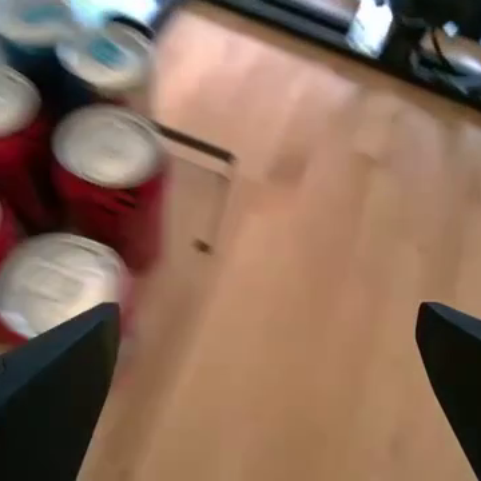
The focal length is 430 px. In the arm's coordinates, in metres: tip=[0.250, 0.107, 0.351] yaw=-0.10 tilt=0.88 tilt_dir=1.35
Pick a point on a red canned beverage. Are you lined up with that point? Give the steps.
Red canned beverage: at (106, 55)
Where the gripper would land, going straight down: (183, 448)
Offset right in the picture ≈ -0.070 m
Offset up in the picture ≈ 0.185 m
Picture right, in the arm's axes = (cos(yaw), sin(yaw)) = (cos(-0.10), sin(-0.10)) = (0.995, -0.100)
Picture up, in the arm's axes = (-sin(yaw), cos(yaw)) = (0.100, 0.995)
Move = offset right · picture right + offset up · picture up = -0.070 · (0.995, -0.100) + 0.185 · (0.100, 0.995) = (-0.051, 0.191) m
Target = tip + move = (0.250, 0.107) + (-0.051, 0.191) = (0.199, 0.298) m
Distance to move = √((-0.051)² + 0.191²) = 0.198 m
Lined up (within 0.02 m)? 0.198 ≥ 0.02, so no
